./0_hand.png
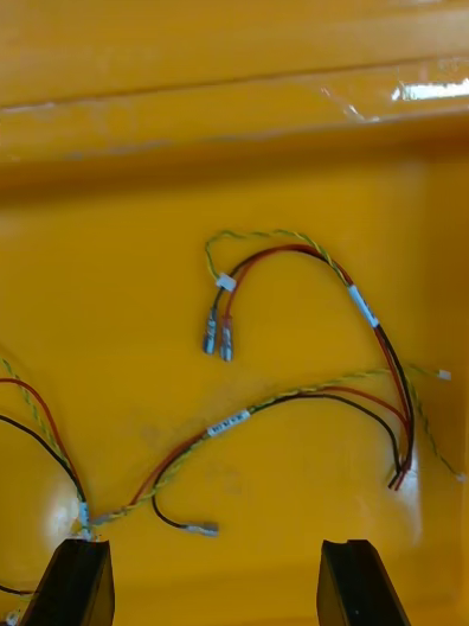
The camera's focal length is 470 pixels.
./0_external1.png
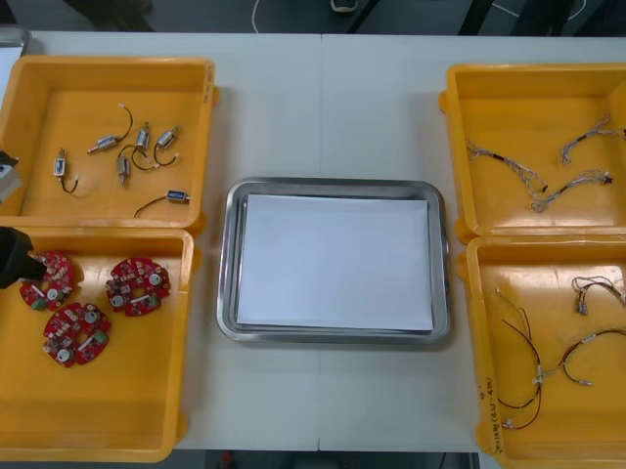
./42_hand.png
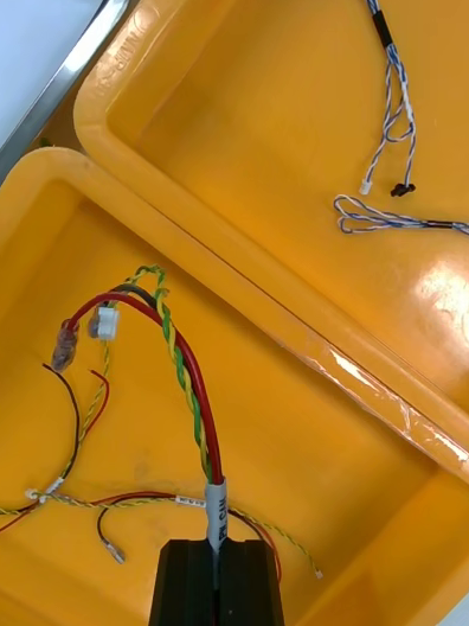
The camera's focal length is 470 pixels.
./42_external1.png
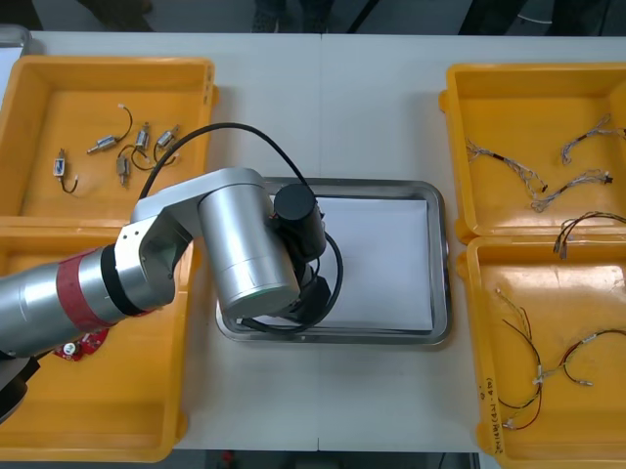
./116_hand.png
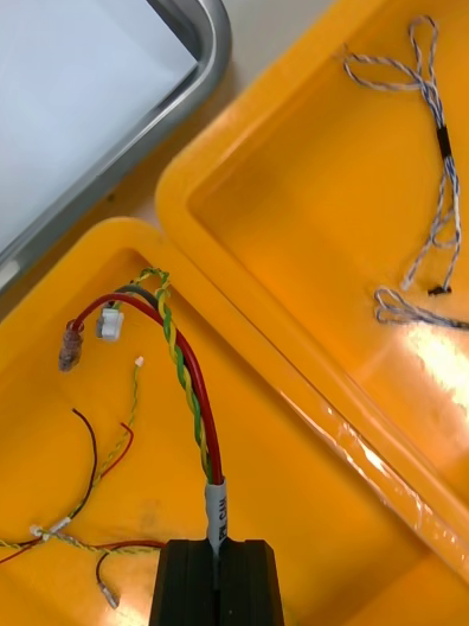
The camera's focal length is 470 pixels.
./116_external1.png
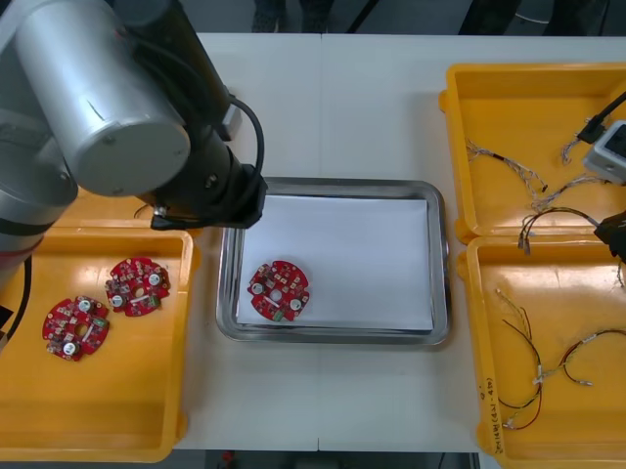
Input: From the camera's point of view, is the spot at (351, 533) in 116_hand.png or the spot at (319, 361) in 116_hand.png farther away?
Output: Of the spot at (319, 361) in 116_hand.png and the spot at (351, 533) in 116_hand.png, the one farther from the camera is the spot at (351, 533) in 116_hand.png.
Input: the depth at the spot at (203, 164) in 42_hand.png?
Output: From where the picture was taken, the spot at (203, 164) in 42_hand.png is about 28.6 cm away.
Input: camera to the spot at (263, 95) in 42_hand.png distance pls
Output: Seen from the camera, the spot at (263, 95) in 42_hand.png lies at a depth of 28.2 cm.
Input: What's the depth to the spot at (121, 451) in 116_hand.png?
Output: The spot at (121, 451) in 116_hand.png appears at a camera distance of 30.7 cm.
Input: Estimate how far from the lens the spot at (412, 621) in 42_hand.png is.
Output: The spot at (412, 621) in 42_hand.png appears at a camera distance of 27.5 cm.
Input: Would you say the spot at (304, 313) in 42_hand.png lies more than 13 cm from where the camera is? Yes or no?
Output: yes
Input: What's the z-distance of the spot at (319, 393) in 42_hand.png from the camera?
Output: The spot at (319, 393) in 42_hand.png lies at roughly 31.6 cm from the camera.
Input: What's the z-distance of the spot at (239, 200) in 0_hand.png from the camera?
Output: The spot at (239, 200) in 0_hand.png sits 21.1 cm from the camera.
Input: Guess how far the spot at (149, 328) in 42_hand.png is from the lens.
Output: The z-distance from the camera to the spot at (149, 328) in 42_hand.png is 29.8 cm.
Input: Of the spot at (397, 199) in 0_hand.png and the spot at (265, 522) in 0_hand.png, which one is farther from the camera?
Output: From the camera's viewpoint, the farther of the spot at (265, 522) in 0_hand.png and the spot at (397, 199) in 0_hand.png is the spot at (265, 522) in 0_hand.png.
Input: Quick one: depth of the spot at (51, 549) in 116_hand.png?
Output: From where the picture was taken, the spot at (51, 549) in 116_hand.png is about 31.3 cm away.
